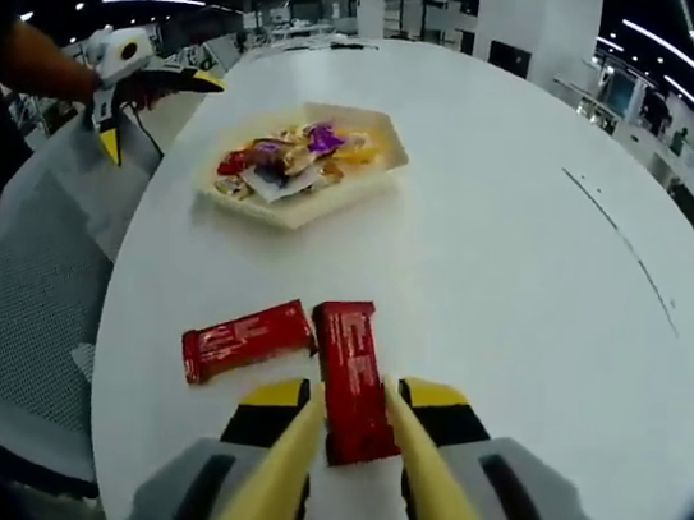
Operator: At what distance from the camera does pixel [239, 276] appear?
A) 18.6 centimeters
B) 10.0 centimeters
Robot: A) 18.6 centimeters
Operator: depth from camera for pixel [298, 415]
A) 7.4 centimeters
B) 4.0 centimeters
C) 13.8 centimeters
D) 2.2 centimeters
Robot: A) 7.4 centimeters
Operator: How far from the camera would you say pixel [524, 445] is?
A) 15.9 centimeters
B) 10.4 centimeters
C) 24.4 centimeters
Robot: B) 10.4 centimeters
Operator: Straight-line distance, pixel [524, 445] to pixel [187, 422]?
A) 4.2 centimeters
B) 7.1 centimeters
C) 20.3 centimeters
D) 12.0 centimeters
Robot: C) 20.3 centimeters
